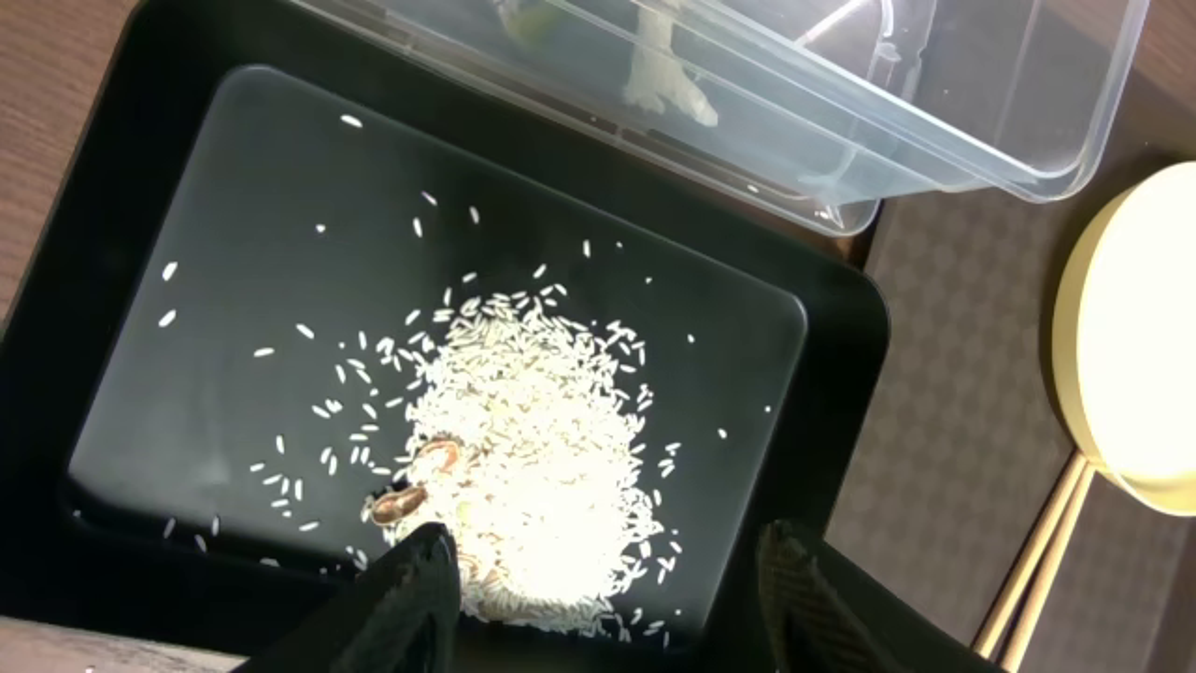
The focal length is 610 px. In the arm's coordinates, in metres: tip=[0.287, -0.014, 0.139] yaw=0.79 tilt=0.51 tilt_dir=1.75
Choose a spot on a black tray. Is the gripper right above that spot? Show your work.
Black tray: at (126, 586)
Going straight down, the gripper lands at: (484, 410)
Error right in the picture ≈ -0.112 m
Error up in the picture ≈ -0.049 m
Picture right, in the arm's axes = (cos(yaw), sin(yaw)) = (cos(0.79), sin(0.79)) = (0.704, 0.710)
Picture up, in the arm's axes = (-sin(yaw), cos(yaw)) = (-0.710, 0.704)
Move = error right × picture right + error up × picture up = -0.112 × (0.704, 0.710) + (-0.049) × (-0.710, 0.704) = (-0.044, -0.114) m
Target = tip + move = (0.287, -0.014) + (-0.044, -0.114) = (0.243, -0.128) m
Distance to move = √((-0.044)² + (-0.114)²) = 0.122 m
Lined up (within 0.02 m)? 0.122 ≥ 0.02, so no
